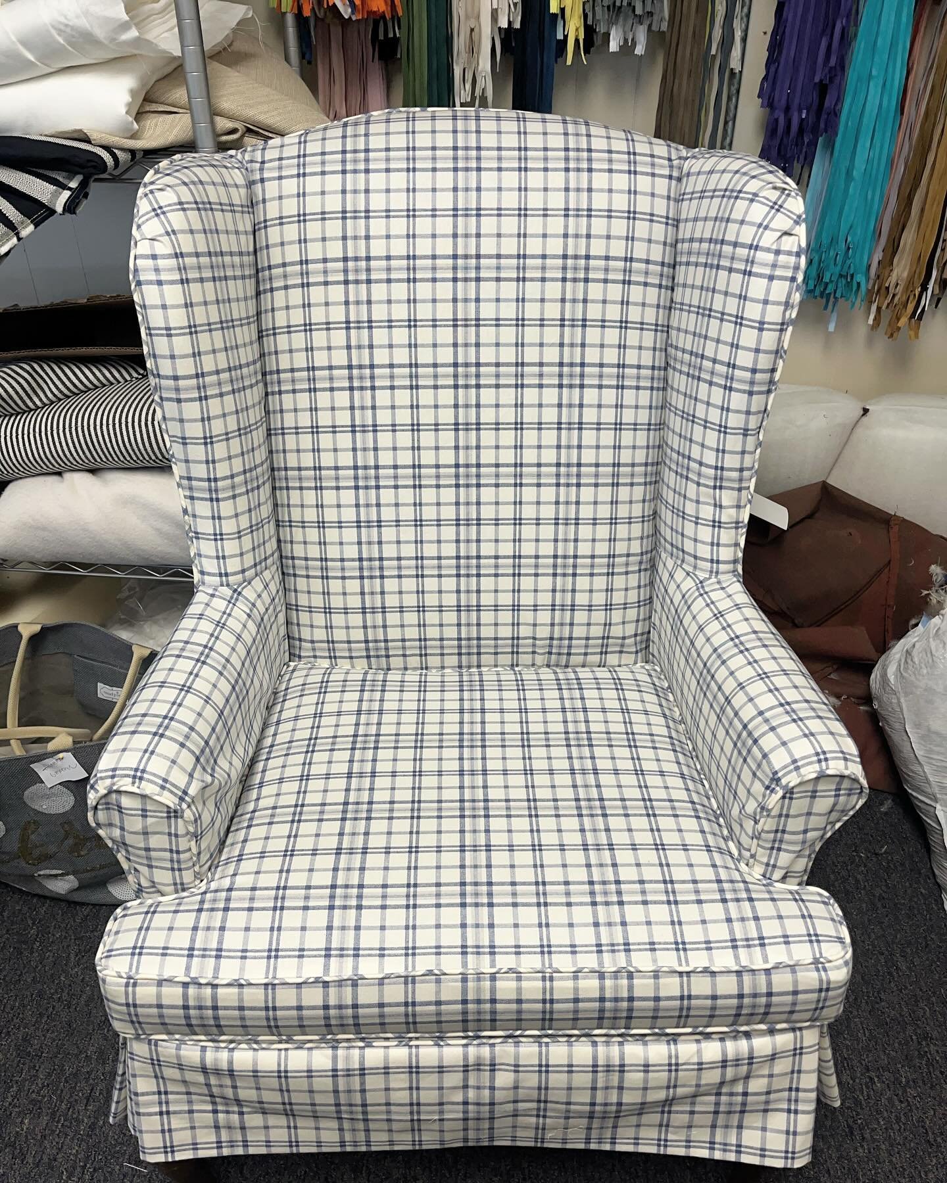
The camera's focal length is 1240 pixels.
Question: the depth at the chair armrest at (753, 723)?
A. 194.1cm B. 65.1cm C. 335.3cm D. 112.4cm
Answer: D.

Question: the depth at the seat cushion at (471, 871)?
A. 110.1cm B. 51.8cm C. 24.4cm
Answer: A.

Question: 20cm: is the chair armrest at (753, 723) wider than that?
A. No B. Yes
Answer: A.

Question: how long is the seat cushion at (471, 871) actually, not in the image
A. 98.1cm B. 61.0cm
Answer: B.

